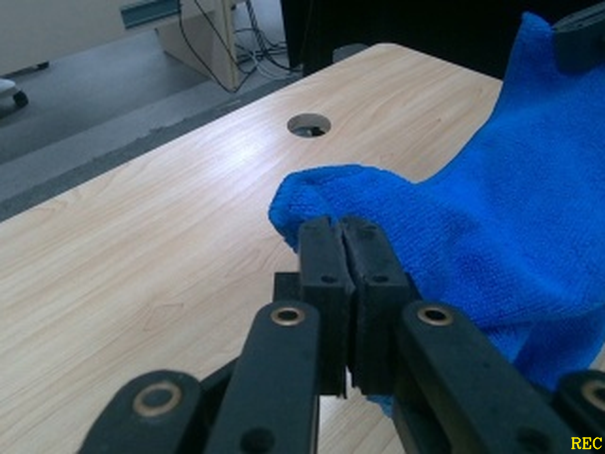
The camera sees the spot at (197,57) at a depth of 175.1 cm.
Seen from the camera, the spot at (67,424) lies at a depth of 24.0 cm.
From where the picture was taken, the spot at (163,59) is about 188.5 cm away.
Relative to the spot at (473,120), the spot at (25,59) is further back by 71.5 cm.
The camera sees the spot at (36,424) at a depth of 24.0 cm.
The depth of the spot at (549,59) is 22.8 cm.
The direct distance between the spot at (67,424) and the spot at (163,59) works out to 193.8 cm.
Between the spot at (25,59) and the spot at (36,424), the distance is 129.8 cm.
